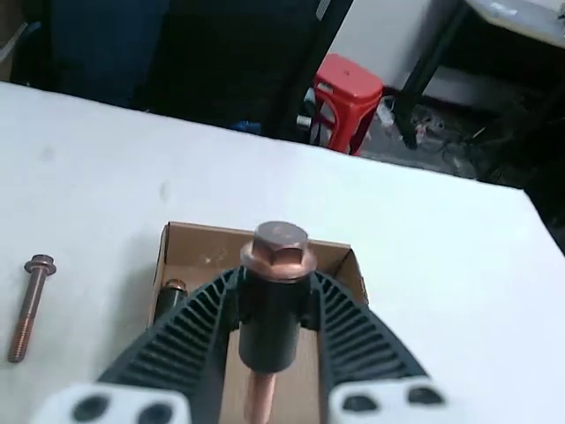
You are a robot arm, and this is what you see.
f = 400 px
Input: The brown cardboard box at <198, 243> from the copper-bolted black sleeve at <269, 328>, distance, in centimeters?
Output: approx. 19.4 cm
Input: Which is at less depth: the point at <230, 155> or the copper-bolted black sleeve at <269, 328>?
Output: the copper-bolted black sleeve at <269, 328>
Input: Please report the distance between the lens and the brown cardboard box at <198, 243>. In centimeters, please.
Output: approx. 29.9 cm
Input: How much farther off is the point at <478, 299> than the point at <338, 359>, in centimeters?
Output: approx. 30.9 cm
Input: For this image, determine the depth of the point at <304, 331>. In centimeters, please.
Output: approx. 30.8 cm
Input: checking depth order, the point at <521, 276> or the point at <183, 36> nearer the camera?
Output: the point at <521, 276>
